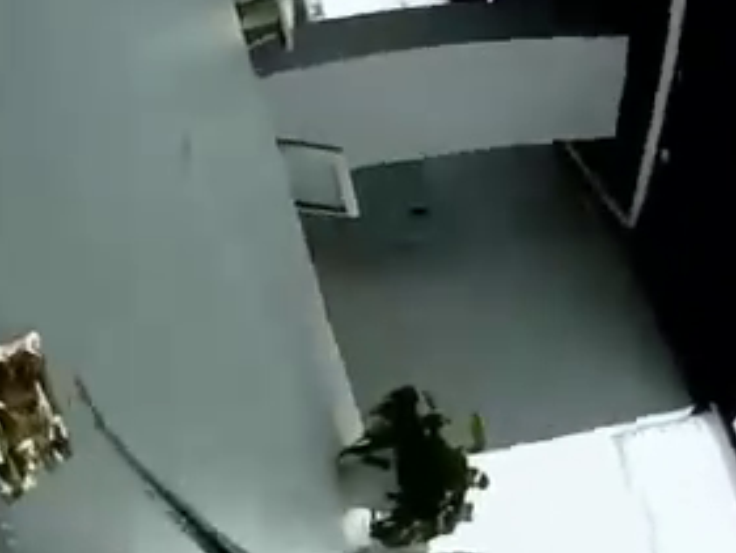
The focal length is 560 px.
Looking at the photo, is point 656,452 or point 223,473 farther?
point 656,452

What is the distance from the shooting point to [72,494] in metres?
0.227

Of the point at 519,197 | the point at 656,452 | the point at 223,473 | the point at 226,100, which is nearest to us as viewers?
the point at 223,473

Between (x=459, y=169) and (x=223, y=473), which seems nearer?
(x=223, y=473)

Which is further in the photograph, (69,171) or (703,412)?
(703,412)

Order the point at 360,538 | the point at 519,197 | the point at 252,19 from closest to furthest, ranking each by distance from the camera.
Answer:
the point at 360,538, the point at 252,19, the point at 519,197

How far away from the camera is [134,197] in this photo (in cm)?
39.0

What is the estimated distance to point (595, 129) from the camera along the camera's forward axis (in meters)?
3.171

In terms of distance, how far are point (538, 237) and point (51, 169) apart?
3.414 meters

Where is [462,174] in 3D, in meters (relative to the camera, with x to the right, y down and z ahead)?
(0.658, -0.728, 3.819)

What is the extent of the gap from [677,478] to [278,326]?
2.498 metres

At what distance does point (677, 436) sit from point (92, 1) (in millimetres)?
3055

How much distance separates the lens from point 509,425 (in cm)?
269.5

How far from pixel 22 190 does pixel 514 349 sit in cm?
291.8

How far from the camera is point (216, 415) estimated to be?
1.539ft

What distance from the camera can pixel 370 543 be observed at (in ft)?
4.330

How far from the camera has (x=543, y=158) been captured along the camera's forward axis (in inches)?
154.45

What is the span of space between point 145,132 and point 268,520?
41.6 cm

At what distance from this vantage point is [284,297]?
3.106 feet

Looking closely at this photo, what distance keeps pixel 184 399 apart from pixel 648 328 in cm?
313.3

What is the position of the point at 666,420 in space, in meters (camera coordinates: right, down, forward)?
(1.616, 0.717, 2.592)

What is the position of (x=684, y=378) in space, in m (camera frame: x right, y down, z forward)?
(1.811, 0.517, 2.742)

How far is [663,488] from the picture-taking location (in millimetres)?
2366
